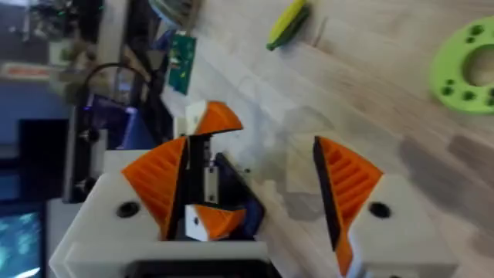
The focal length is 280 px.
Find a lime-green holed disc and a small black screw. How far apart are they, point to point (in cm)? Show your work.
Lime-green holed disc: pixel (464, 96), depth ≈ 26.8 cm
Small black screw: pixel (380, 209), depth ≈ 11.8 cm
Offset in the image plane ≈ 16.4 cm
Depth offset = 26.8 - 11.8 = 15.0 cm
Straight-line distance = √(offset in the image plane² + depth offset²) = √(16.4² + 15.0²) = 22.2 cm
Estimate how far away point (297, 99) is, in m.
0.466
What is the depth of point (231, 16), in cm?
63.4
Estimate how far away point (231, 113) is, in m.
0.337
